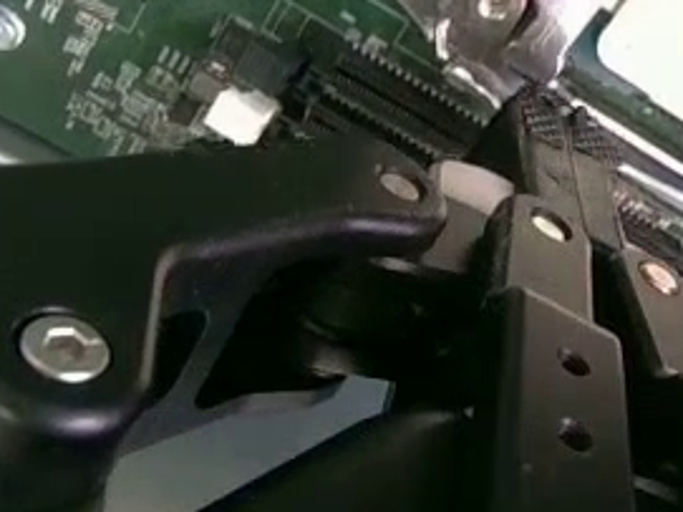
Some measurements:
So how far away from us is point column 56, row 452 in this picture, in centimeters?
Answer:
7 centimeters from the camera.
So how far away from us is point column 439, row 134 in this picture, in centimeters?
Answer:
17 centimeters from the camera.
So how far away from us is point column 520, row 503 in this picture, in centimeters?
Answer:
7 centimeters from the camera.
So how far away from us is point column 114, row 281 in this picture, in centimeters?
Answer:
8 centimeters from the camera.
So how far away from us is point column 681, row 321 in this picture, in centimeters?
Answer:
11 centimeters from the camera.
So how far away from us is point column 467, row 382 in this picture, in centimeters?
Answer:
9 centimeters from the camera.
